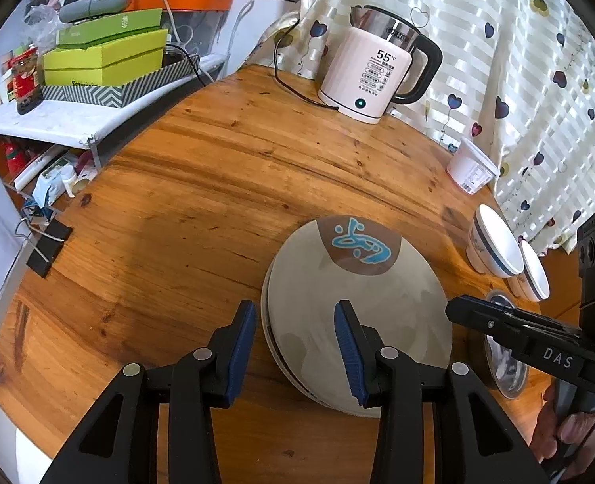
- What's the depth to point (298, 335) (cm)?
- 12.5 centimetres
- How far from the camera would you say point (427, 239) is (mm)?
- 274 millimetres
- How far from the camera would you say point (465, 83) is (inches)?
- 17.5 inches
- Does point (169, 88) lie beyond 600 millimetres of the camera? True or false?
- false
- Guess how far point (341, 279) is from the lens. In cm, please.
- 16.7 centimetres
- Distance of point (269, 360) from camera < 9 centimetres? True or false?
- false
